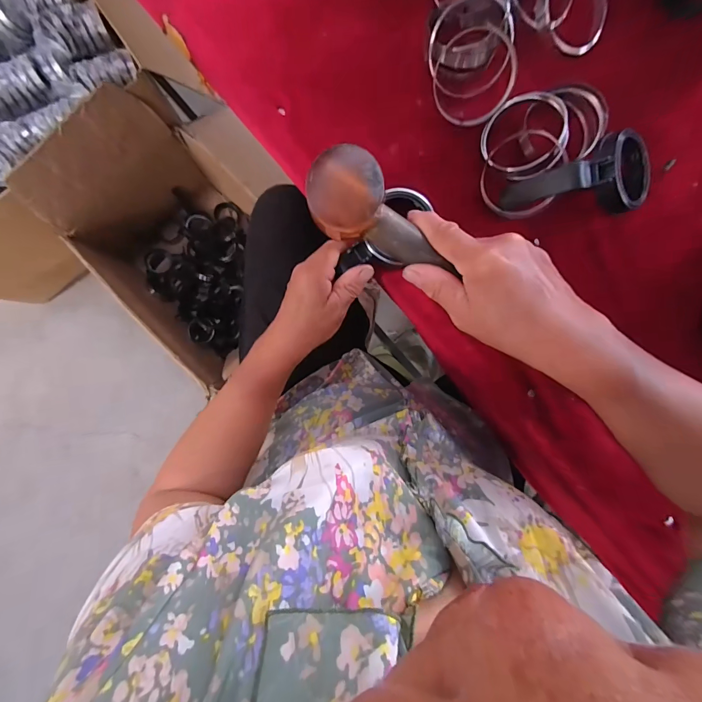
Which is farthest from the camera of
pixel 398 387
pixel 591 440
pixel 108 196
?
pixel 108 196

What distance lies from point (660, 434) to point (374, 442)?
0.20m

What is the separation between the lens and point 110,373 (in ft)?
3.78

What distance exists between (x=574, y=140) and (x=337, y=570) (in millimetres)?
441

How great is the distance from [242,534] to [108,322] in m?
1.16

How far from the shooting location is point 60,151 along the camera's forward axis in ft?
2.24

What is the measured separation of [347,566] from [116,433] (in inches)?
47.00

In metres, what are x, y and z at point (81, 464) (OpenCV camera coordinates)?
(-0.866, 0.364, 1.154)

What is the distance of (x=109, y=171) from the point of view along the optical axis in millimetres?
770

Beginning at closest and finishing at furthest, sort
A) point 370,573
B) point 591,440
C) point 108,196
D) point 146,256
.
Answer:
point 370,573 → point 591,440 → point 108,196 → point 146,256

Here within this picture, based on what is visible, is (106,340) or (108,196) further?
(106,340)

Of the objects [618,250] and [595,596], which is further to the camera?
[618,250]

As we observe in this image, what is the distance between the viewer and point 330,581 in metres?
0.21

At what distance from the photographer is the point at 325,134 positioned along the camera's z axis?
0.35 m

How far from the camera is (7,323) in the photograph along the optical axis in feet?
3.60

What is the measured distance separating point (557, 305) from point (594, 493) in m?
0.23

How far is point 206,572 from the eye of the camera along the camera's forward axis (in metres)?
0.21

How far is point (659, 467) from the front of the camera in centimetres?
26.8

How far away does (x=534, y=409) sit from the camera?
35.5 cm

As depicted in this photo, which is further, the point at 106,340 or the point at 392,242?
the point at 106,340

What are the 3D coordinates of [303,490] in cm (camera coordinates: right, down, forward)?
(-3.4, 9.9, 25.4)

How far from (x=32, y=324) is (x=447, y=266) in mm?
1349

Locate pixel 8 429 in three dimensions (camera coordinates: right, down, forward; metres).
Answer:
(-1.058, 0.242, 1.108)
